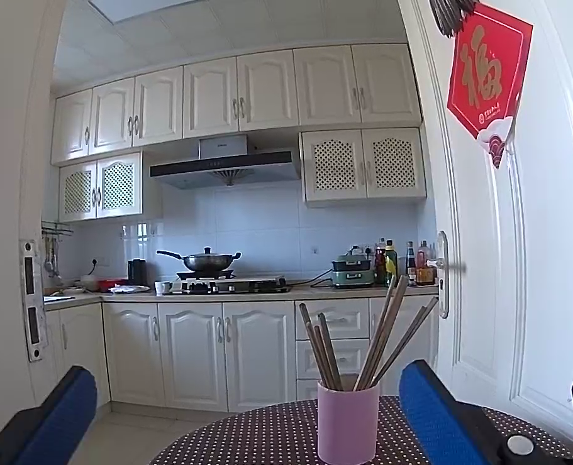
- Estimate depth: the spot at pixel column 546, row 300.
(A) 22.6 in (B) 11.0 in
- (A)
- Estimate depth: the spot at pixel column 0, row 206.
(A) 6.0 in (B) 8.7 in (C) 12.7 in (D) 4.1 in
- (C)
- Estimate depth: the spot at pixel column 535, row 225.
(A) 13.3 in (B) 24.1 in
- (B)
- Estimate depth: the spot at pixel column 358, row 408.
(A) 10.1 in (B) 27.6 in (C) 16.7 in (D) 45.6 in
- (C)
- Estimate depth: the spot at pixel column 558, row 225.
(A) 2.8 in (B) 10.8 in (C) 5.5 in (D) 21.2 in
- (D)
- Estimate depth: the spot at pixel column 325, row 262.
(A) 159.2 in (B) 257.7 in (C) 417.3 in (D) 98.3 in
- (D)
